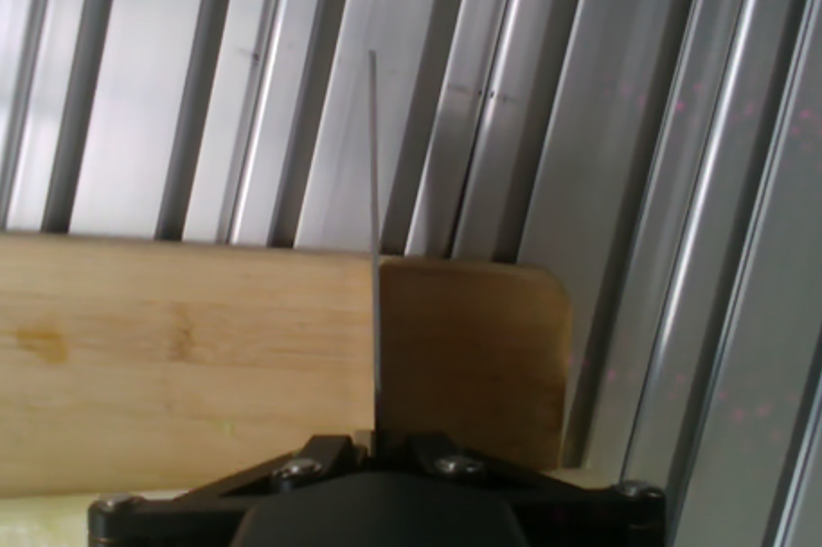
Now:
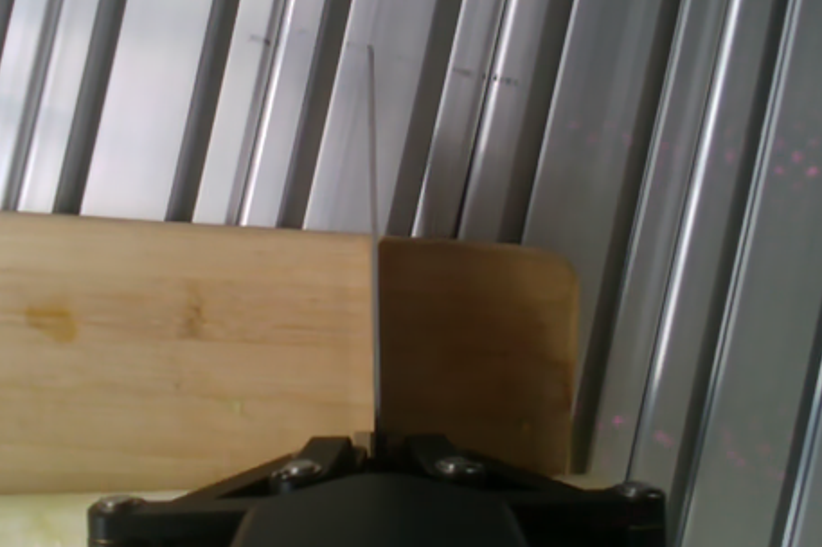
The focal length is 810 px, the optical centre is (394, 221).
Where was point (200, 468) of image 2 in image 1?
[193, 487]
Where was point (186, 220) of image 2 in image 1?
[175, 238]
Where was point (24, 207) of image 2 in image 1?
[13, 224]
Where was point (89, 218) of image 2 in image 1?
[76, 239]
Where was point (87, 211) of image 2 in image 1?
[75, 227]
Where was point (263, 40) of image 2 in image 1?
[252, 54]
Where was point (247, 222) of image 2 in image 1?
[238, 238]
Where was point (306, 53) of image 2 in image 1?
[296, 65]
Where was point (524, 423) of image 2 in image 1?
[515, 446]
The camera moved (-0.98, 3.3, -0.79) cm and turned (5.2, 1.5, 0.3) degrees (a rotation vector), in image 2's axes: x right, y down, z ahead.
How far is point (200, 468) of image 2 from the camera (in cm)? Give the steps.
Same point in image 1: (193, 487)
Lens distortion: small
With the camera's turn undone = (193, 487) rotated by (-5.2, -1.5, -0.3) degrees = (164, 575)
Disparity in y = 575 - 468 = 107 px
Pixels from centre = 575 - 221 = 354 px
Depth = (focal length * move down - pixels from centre * move ahead) / disparity = (810 * 3.3 - 354 * (-0.79)) / 107 = (2673 - (-279.66)) / 107 = 2952.66 / 107 = 27.6 cm
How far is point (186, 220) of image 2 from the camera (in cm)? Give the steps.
Same point in image 1: (175, 238)
Lens distortion: small
With the camera's turn undone = (175, 238) rotated by (-5.2, -1.5, -0.3) degrees = (151, 314)
Disparity in y = 314 - 220 = 94 px
Pixels from centre = 314 - 221 = 93 px
Depth = (focal length * move down - pixels from centre * move ahead) / disparity = (810 * 3.3 - 93 * (-0.79)) / 94 = (2673 - (-73.47)) / 94 = 2746.47 / 94 = 29.2 cm
